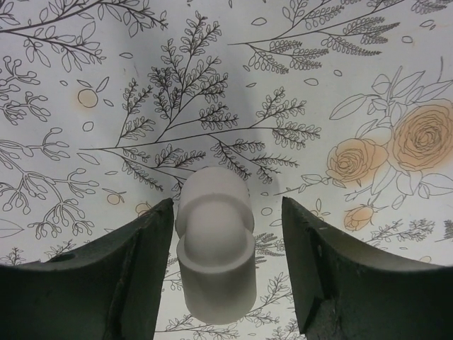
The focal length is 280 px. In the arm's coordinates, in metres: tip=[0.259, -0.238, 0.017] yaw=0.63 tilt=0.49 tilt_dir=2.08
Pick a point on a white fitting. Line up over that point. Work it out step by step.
White fitting: at (214, 224)
Going straight down, the gripper lands at: (226, 207)
Offset right in the image ≈ -0.007 m
Offset up in the image ≈ 0.011 m (measured in the arm's xy plane; from this camera angle, the point appears below the landing spot)
Image right, in the arm's axes = (cos(yaw), sin(yaw)) = (cos(0.63), sin(0.63)) = (0.808, 0.589)
Image up, in the arm's axes = (-sin(yaw), cos(yaw)) = (-0.589, 0.808)
Move = offset right * image right + offset up * image up = -0.007 * (0.808, 0.589) + 0.011 * (-0.589, 0.808) = (-0.012, 0.005) m
Target = tip + move = (0.259, -0.238) + (-0.012, 0.005) = (0.247, -0.233) m
Distance to move = sqrt((-0.012)^2 + 0.005^2) = 0.013 m
Lined up before the move (within 0.02 m)? 0.013 < 0.02, so yes
